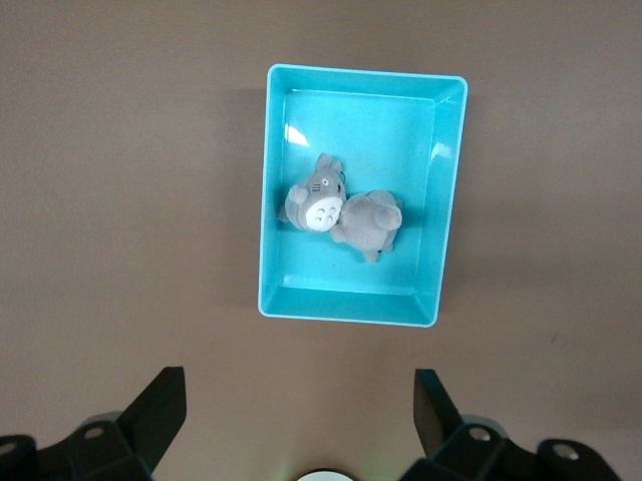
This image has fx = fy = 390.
Prompt: Estimate the distance between the camera and the container.
1) 17.6 centimetres
2) 102.7 centimetres
3) 57.1 centimetres
4) 31.7 centimetres
Response: 3

Prompt: The container width?
1) 24.5 centimetres
2) 12.7 centimetres
Response: 1

Prompt: Compared to 11 centimetres, is the toy @ (x=368, y=224) wider?
1) No
2) Yes
Response: 1

Prompt: Compute the depth of the toy @ (x=368, y=224) in camera coordinates.
1) 23.9 centimetres
2) 52.0 centimetres
Response: 2

